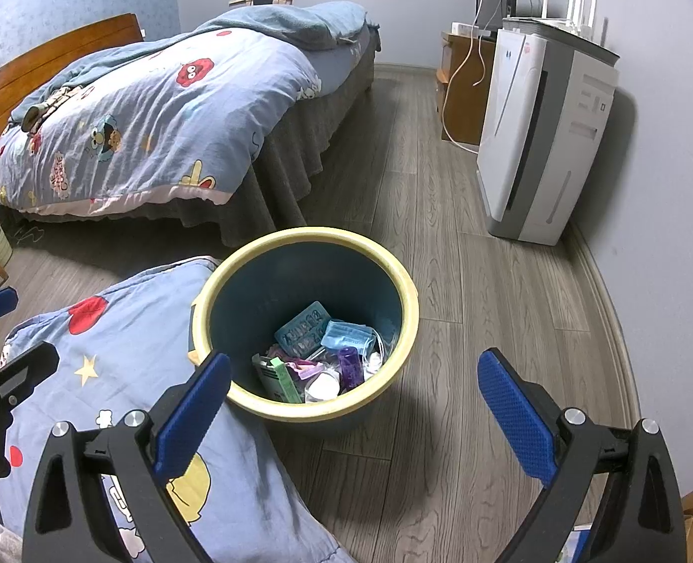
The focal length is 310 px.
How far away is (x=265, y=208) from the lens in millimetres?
564

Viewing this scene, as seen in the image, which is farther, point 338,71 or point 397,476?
point 338,71

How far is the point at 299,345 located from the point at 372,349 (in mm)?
123

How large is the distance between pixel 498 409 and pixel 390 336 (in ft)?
1.112

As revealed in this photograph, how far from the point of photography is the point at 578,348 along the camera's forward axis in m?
0.550

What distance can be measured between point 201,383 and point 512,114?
812 millimetres

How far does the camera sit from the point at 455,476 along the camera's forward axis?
1.378 ft

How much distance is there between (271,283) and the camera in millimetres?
448

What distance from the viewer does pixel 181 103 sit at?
404 mm

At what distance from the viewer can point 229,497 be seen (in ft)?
0.739

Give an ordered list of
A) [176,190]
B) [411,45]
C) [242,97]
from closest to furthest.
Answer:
[242,97] → [176,190] → [411,45]

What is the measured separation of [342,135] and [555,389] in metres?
1.255

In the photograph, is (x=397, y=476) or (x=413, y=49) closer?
(x=397, y=476)

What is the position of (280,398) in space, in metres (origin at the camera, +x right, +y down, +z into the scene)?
(-0.102, 0.179, 0.440)

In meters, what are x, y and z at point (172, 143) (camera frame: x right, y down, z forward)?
(-0.298, -0.231, 0.424)

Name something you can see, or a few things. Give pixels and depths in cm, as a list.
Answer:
- blue cartoon quilt (158, 118): 43.7 cm
- white air purifier (543, 143): 55.8 cm
- teal blister pack (303, 330): 50.7 cm
- blue face mask (347, 336): 47.9 cm

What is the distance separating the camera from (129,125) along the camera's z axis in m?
0.485

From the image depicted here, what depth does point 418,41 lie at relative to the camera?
2.080 m
